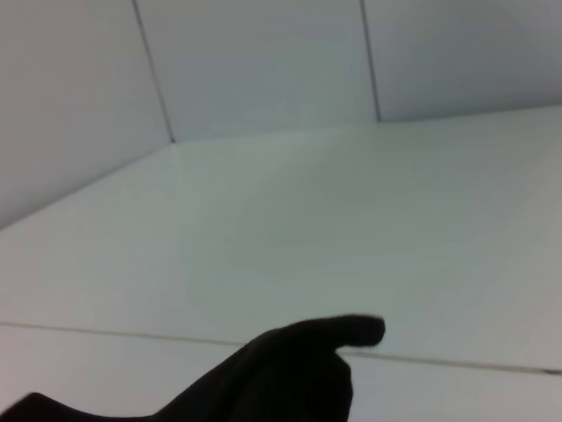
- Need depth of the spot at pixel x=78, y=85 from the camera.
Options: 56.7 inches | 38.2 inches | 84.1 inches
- 38.2 inches
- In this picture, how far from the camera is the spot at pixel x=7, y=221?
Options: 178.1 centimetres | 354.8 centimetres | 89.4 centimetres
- 89.4 centimetres
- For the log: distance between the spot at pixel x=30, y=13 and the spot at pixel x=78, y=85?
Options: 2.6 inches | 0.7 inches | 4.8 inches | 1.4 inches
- 4.8 inches
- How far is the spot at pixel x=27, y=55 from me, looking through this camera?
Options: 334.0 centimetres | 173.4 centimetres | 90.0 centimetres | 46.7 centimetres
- 90.0 centimetres
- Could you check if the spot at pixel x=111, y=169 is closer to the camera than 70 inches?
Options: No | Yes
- Yes
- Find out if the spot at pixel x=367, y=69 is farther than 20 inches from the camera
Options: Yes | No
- Yes
